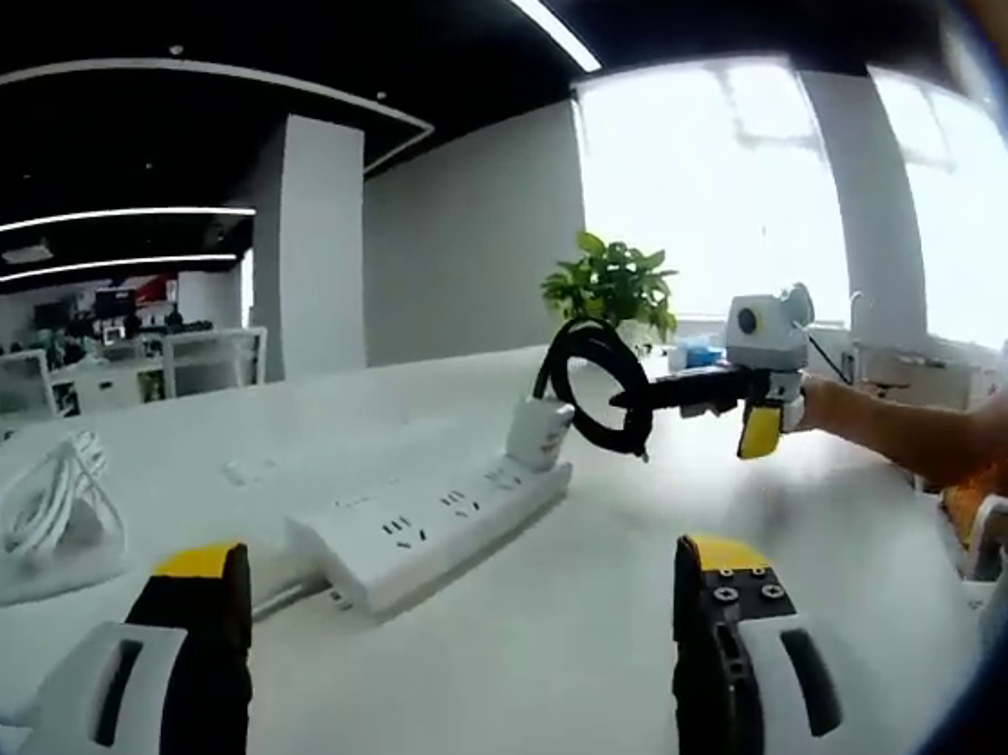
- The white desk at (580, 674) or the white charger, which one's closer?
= white desk
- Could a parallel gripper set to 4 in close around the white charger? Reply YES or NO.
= YES
